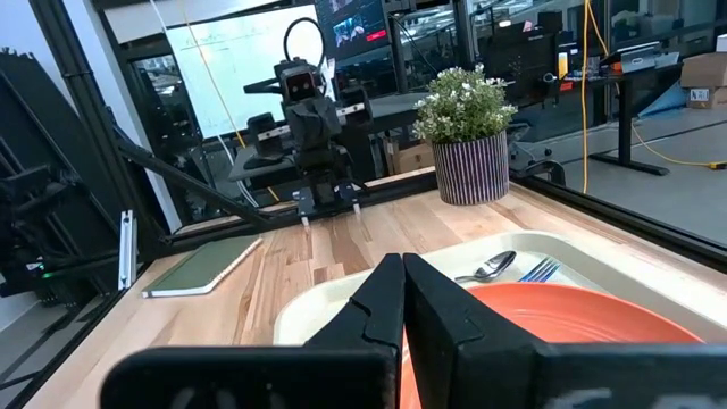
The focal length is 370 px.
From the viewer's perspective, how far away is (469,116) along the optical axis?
2.065 feet

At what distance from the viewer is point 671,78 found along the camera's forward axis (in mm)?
4940

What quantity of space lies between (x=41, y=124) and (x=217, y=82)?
4.975ft

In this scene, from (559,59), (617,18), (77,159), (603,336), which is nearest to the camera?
(603,336)

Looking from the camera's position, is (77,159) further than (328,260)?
Yes

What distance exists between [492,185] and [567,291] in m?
0.347

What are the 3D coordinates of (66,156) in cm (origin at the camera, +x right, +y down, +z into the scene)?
(-244.7, -39.4, 295.2)

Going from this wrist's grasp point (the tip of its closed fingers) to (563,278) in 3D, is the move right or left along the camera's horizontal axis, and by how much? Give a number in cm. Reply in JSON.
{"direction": "right", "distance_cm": 21.5}

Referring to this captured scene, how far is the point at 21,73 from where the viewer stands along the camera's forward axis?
2728 mm

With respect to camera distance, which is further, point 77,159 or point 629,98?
point 629,98

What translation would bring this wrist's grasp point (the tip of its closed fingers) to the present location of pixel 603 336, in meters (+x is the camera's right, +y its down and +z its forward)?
(0.193, 0.096, 0.208)

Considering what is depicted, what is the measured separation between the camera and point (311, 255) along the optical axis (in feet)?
2.093

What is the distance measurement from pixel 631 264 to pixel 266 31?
3992 mm

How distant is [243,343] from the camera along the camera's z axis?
1.422 ft

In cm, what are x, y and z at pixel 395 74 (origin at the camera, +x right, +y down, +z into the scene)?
(11.7, -56.5, 159.3)

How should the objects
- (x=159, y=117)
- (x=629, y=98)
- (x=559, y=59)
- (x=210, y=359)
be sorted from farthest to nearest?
(x=159, y=117), (x=629, y=98), (x=559, y=59), (x=210, y=359)

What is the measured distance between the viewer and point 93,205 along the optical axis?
3.329 metres

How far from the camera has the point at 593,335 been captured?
32.1 centimetres

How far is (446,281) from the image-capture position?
0.084 meters

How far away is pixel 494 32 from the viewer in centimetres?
280.9

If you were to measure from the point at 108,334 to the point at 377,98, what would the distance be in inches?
54.09

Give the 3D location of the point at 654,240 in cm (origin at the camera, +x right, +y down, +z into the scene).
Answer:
(35.4, 4.4, 45.2)

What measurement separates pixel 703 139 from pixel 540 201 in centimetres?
460.3

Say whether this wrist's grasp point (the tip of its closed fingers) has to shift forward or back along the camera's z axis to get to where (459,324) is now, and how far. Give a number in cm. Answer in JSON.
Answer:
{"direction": "back", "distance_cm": 4.5}

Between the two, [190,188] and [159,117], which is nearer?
[190,188]

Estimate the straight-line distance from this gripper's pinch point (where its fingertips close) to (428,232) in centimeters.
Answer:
52.9

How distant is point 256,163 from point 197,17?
129.48 inches
